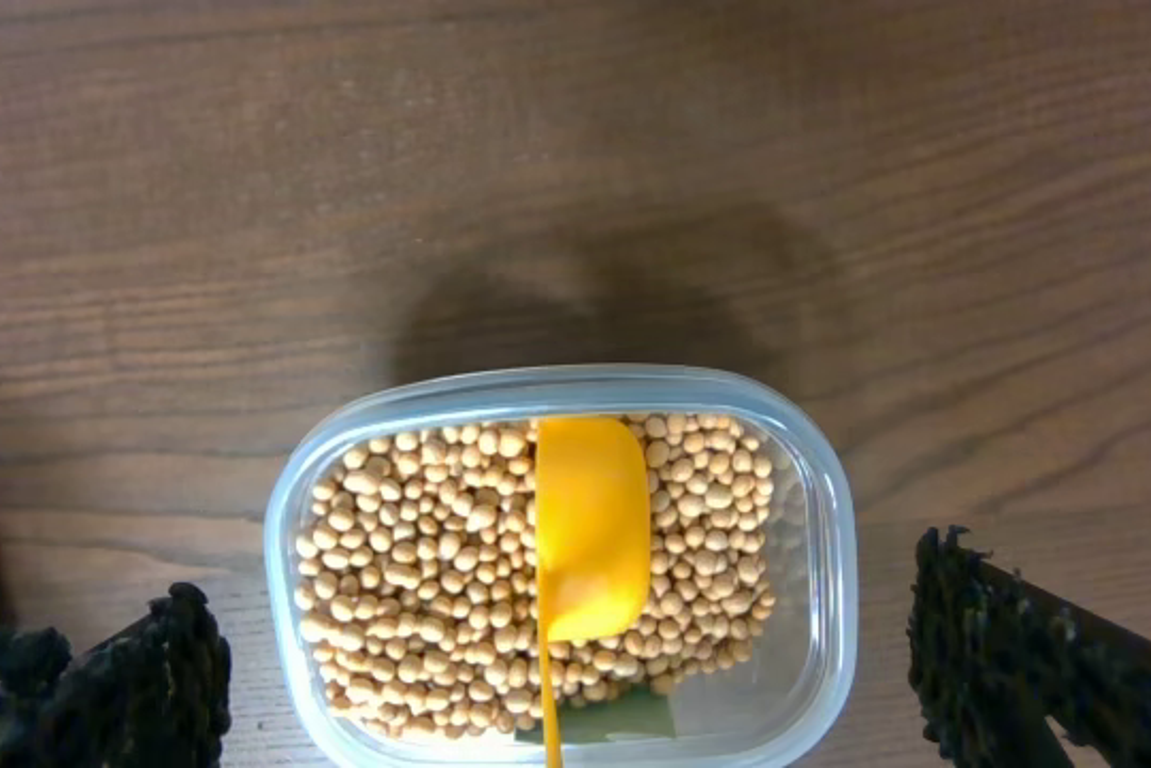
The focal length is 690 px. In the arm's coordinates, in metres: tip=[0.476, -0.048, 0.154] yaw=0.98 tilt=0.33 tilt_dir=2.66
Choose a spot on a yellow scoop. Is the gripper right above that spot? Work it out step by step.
Yellow scoop: at (593, 468)
Going straight down, the gripper lands at: (555, 468)
Gap right in the picture: about 0.011 m
Gap up in the picture: about 0.000 m
Picture right, in the arm's axes = (cos(yaw), sin(yaw)) = (cos(0.98), sin(0.98)) = (0.557, 0.830)
Picture up, in the arm's axes = (-sin(yaw), cos(yaw)) = (-0.830, 0.557)
Move = gap right * picture right + gap up * picture up = 0.011 * (0.557, 0.830) + 0.000 * (-0.830, 0.557) = (0.006, 0.009) m
New position = tip + move = (0.476, -0.048) + (0.006, 0.009) = (0.482, -0.039) m
Length of the move = sqrt(0.006^2 + 0.009^2) = 0.011 m
Lined up (within 0.02 m)? 0.011 < 0.02, so yes
